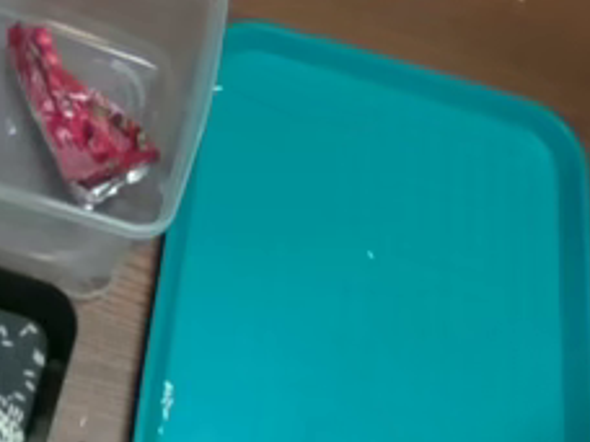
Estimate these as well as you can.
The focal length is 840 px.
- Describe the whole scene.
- A large teal tray fills most of the view, nearly empty apart from a few small white bits. At the upper left is a clear plastic container with a crumpled, shiny red wrapper inside. Part of a black tray or container holding small white grain-like pieces shows at the lower left.
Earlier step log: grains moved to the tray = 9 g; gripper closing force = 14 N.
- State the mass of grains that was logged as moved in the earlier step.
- The log gives 9 g of grains moved.
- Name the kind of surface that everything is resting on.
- Everything rests on a brown surface that looks like wood.
- The red wrapper at [73, 107] is how far from the camera? Round it. Reply in plain English.
- The red wrapper at [73, 107] appears at a camera distance of 51 centimetres.
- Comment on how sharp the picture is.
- The picture is soft and somewhat blurry, with little fine detail.
